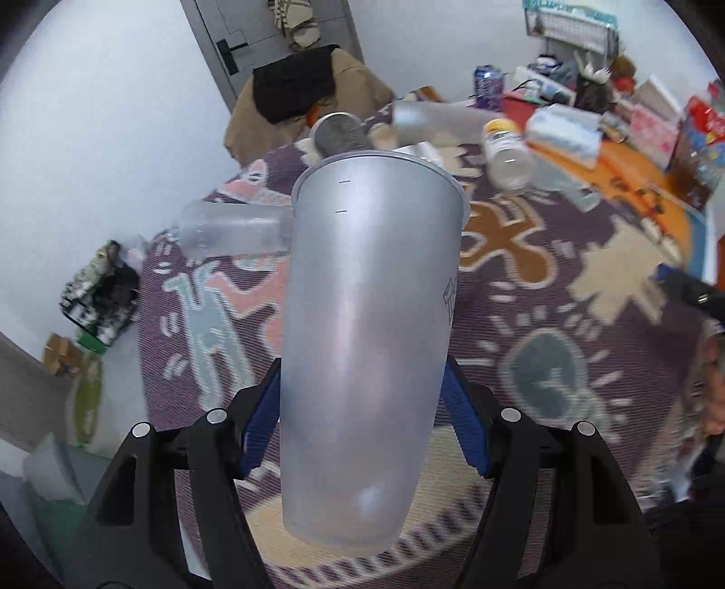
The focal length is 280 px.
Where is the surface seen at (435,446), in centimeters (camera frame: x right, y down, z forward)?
(5.7, 12.2, 18.8)

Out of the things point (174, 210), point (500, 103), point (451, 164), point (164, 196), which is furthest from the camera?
point (174, 210)

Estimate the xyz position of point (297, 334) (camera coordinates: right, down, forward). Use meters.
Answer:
(-0.023, 0.016, 0.097)

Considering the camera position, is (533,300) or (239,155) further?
(239,155)

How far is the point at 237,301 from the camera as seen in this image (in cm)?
31.2

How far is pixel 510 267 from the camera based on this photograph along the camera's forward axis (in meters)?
0.260

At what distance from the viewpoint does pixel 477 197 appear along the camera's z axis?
0.326m

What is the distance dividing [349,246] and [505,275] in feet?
0.730

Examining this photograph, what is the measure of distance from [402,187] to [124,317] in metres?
2.082

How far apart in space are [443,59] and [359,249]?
4.560 ft

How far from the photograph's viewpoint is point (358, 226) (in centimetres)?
9.3

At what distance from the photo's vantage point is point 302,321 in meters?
0.096

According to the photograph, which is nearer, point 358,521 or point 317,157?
point 358,521

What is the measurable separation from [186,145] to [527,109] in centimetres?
161.9

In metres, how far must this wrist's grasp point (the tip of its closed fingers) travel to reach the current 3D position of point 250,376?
0.174

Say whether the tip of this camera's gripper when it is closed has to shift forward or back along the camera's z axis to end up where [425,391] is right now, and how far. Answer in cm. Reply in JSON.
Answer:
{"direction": "back", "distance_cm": 4.2}

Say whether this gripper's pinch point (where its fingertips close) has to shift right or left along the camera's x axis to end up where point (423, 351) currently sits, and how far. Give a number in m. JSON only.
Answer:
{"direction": "right", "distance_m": 0.020}

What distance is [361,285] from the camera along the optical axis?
8.9 centimetres

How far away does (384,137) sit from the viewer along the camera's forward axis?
41.9 cm

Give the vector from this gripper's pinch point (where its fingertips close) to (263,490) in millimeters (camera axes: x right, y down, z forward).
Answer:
(-87, 141, 55)

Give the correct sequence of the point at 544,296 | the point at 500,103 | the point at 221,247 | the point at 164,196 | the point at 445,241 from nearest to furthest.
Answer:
the point at 445,241
the point at 544,296
the point at 221,247
the point at 500,103
the point at 164,196

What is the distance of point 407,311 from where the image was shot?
88 mm

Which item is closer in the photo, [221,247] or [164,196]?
[221,247]

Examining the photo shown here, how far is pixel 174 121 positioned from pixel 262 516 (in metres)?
1.708

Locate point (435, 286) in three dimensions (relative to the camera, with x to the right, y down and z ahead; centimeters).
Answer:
(2.5, -0.1, 9.5)

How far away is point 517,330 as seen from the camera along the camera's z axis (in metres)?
0.223

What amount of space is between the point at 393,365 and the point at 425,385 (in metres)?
0.015
